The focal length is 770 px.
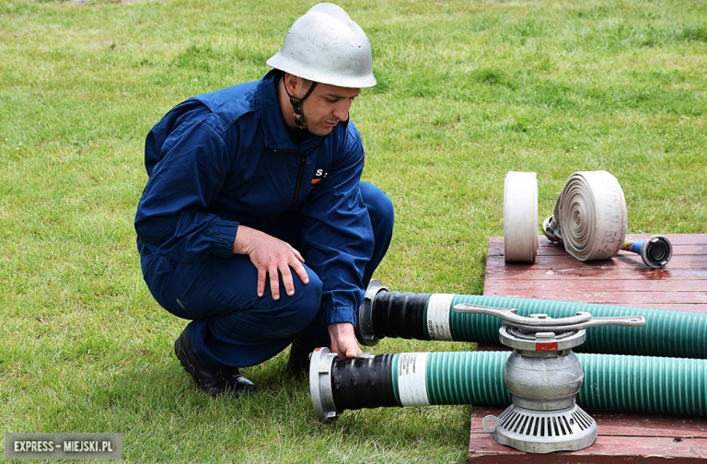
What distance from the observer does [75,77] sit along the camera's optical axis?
961cm

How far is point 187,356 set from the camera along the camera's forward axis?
3189 millimetres

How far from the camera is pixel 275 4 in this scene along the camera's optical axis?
14075 millimetres

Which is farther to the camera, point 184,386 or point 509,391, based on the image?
point 184,386

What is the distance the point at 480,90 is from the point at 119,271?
17.5ft

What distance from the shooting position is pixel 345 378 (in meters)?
2.78

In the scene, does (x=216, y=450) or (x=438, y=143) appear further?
(x=438, y=143)

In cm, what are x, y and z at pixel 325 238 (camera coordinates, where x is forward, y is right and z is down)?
(313, -11, 3)

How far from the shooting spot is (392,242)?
510 cm

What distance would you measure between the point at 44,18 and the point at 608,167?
1062cm

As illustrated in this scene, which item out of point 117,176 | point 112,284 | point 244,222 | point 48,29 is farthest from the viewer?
point 48,29

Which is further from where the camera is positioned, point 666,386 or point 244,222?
point 244,222

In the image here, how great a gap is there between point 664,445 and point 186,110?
2.02 m

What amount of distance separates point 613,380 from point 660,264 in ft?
5.58

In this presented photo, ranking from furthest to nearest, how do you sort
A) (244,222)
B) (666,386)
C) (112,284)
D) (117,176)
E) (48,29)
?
(48,29) → (117,176) → (112,284) → (244,222) → (666,386)

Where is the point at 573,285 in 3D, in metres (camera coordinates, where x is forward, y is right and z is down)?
(3.93, 1.13, 0.28)

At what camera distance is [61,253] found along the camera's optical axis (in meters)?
4.89

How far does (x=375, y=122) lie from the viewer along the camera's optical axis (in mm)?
7936

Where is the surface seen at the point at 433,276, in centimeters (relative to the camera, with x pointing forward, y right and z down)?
(451, 47, 26)

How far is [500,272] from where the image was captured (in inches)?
165

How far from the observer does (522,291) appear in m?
3.87

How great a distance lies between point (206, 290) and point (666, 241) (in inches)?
101

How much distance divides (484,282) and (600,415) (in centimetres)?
145
